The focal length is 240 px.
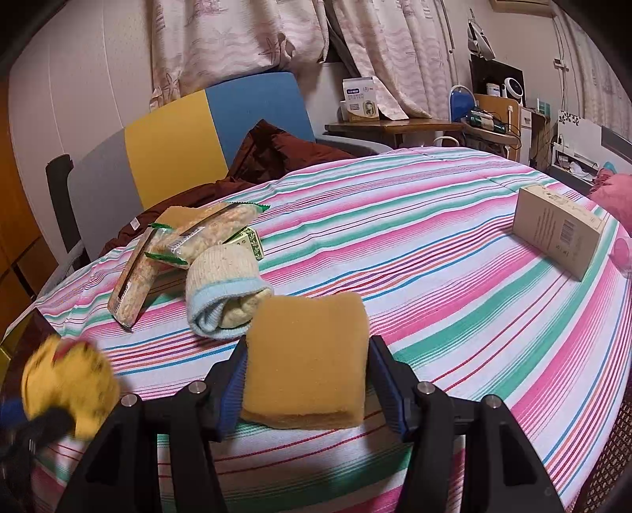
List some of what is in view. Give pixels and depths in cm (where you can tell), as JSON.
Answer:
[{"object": "orange sponge", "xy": [306, 355], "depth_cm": 9.6}, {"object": "box", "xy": [557, 229]}, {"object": "cream sock roll", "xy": [225, 292], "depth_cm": 13.4}, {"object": "striped tabletop", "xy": [454, 253], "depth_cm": 17.7}]

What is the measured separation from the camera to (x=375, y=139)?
2.674ft

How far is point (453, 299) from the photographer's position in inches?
5.49

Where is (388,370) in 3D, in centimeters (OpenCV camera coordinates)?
(3.0, 3.7, 8.6)

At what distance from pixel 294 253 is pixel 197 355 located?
0.124 meters

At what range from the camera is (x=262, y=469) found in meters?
0.082

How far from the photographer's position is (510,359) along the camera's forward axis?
0.095 meters

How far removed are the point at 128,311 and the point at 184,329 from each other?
0.215 feet

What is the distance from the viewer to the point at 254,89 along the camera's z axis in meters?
0.740

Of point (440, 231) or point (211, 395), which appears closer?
point (211, 395)

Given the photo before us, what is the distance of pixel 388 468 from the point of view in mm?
74

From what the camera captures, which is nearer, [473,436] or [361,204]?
[473,436]

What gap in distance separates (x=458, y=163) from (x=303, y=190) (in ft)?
1.032

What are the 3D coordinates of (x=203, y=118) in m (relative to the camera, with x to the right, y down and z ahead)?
(-0.409, -0.604, 0.718)

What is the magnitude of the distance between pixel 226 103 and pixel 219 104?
30mm

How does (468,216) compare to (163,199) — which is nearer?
(468,216)

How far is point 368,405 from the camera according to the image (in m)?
0.100

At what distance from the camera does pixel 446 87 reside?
1056 mm
